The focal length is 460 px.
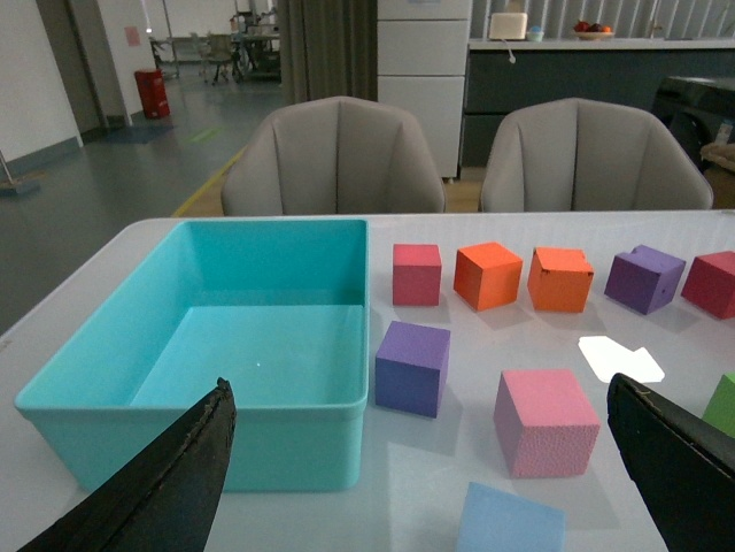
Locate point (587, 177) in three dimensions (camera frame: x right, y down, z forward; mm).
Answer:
(487, -232, 1009)

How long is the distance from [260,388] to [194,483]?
391 mm

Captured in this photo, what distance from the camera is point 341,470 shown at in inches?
13.34

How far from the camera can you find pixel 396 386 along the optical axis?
1.354ft

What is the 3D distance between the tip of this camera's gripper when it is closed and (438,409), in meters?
0.34

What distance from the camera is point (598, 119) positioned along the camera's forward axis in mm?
997

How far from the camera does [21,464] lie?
386 millimetres

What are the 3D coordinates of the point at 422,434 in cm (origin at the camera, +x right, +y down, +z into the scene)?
(4.9, 13.5, 40.9)

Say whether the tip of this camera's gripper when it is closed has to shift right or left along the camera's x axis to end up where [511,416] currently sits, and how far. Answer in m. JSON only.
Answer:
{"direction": "right", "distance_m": 0.105}

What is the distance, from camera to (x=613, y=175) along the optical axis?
991 mm

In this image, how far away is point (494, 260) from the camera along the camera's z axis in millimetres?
556

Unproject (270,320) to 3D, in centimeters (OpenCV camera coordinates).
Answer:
(-11.8, 4.6, 55.7)

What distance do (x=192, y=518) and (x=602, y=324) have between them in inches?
22.26

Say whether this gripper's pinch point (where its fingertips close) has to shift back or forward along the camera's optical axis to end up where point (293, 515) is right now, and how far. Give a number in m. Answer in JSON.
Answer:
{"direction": "forward", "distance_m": 0.242}

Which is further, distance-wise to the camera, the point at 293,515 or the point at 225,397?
the point at 293,515

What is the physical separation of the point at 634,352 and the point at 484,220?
1.260 feet

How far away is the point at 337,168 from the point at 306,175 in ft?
0.23

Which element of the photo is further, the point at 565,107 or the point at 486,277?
the point at 565,107

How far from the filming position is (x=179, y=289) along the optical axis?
1.793 feet

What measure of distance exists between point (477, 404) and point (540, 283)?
0.19 metres

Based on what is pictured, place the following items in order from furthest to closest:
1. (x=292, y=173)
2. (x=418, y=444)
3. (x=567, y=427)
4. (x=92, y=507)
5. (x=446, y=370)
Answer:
(x=292, y=173) > (x=446, y=370) > (x=418, y=444) > (x=567, y=427) > (x=92, y=507)

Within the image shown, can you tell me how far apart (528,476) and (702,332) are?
0.33 meters

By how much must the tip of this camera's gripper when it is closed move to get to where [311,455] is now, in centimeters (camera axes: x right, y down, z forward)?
(-4.8, 10.2, 22.3)

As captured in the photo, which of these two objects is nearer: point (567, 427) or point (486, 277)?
point (567, 427)

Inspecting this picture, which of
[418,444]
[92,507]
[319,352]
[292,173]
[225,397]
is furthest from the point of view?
[292,173]

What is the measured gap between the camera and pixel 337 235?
0.57 metres

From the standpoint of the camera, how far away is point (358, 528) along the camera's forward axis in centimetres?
33.5
